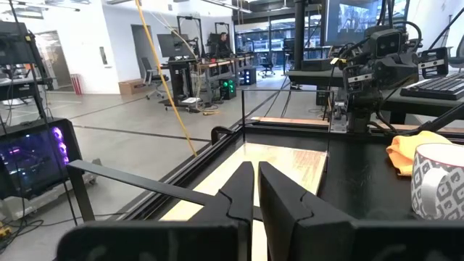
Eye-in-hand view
fingertips to the handle along approach axis: 7 in.
gripper aim correction toward the handle: 10 in right, 4 in down.
